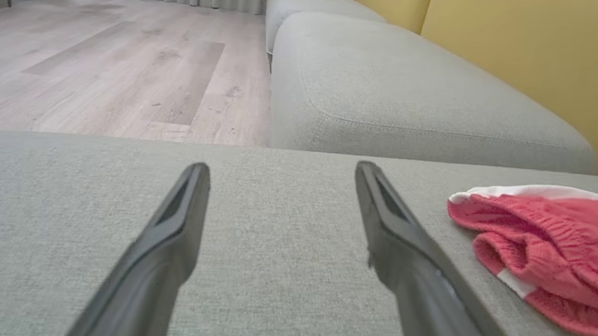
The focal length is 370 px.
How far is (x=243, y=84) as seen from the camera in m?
1.599

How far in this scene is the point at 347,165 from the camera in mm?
379

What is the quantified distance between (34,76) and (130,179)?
1398 millimetres

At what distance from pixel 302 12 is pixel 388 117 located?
1000 mm

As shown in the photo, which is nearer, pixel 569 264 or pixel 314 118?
pixel 569 264

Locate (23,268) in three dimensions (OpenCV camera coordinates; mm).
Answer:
(-153, 57, 197)

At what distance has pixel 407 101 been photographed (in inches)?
25.20

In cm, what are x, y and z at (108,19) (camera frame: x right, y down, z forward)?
(-124.2, -96.6, 226.0)

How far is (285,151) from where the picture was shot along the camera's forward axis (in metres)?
0.388

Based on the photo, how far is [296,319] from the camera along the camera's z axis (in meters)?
0.197

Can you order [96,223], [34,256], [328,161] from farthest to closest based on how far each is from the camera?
[328,161] → [96,223] → [34,256]

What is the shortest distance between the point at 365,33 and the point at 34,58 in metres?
1.379

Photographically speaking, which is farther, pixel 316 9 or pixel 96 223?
pixel 316 9

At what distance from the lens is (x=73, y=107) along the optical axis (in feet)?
3.767

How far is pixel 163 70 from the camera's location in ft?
5.221

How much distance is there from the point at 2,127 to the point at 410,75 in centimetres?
108.9

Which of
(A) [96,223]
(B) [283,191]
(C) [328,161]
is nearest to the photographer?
(A) [96,223]

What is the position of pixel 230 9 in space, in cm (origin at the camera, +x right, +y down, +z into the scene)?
(-63.1, -146.9, 327.9)

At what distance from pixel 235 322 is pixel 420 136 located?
48.6 cm

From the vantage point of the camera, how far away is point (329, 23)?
46.73 inches

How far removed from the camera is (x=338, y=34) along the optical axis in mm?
1026

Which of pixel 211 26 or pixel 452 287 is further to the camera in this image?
pixel 211 26

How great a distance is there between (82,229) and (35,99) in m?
1.219
